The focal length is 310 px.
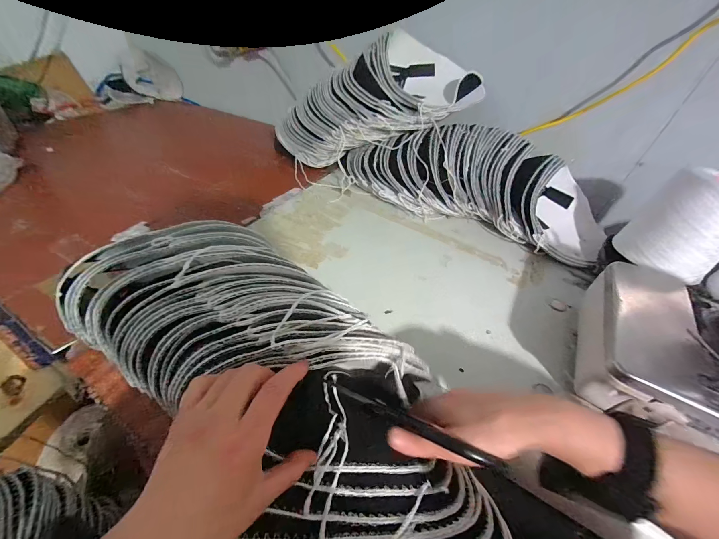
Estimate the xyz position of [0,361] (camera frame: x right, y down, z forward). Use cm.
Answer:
(-49.7, 12.8, 42.8)

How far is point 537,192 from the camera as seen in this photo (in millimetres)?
580

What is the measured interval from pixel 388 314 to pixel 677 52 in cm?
65.4

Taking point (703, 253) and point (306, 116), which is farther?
point (306, 116)

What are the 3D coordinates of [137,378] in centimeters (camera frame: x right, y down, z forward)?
(-23.7, 11.7, 33.0)

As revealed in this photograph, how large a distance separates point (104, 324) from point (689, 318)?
0.69 meters

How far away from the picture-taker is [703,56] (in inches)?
19.96

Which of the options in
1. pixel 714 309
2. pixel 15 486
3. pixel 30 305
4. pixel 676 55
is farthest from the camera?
pixel 676 55

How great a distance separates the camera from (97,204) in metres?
0.63

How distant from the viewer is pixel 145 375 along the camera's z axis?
0.32m

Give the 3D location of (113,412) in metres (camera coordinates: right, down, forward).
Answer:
(-0.322, 0.187, 0.404)

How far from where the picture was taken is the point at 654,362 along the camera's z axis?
0.34m

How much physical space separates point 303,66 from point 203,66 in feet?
1.26

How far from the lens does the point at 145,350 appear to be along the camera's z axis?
0.32 meters

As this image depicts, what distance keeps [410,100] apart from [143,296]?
0.55 meters

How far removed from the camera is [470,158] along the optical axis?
602mm

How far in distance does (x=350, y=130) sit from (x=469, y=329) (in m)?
0.45

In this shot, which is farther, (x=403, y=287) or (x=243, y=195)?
(x=243, y=195)

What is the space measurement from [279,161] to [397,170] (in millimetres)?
367

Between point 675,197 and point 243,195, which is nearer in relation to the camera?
point 675,197

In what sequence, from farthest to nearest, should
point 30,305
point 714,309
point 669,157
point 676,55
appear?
point 669,157
point 676,55
point 30,305
point 714,309

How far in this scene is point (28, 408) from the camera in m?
0.40

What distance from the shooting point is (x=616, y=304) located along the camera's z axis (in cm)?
39.4
